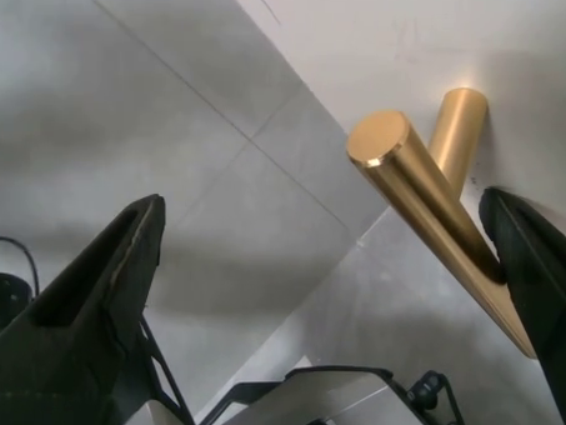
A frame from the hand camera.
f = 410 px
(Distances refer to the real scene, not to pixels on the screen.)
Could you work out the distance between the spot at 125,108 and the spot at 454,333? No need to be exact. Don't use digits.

sixty-four centimetres

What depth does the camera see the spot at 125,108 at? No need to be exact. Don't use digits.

fifty-five centimetres

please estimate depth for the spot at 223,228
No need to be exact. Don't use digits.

seventy-three centimetres

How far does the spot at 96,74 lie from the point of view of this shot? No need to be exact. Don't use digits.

fifty-one centimetres

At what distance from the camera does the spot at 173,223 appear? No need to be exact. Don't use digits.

sixty-nine centimetres

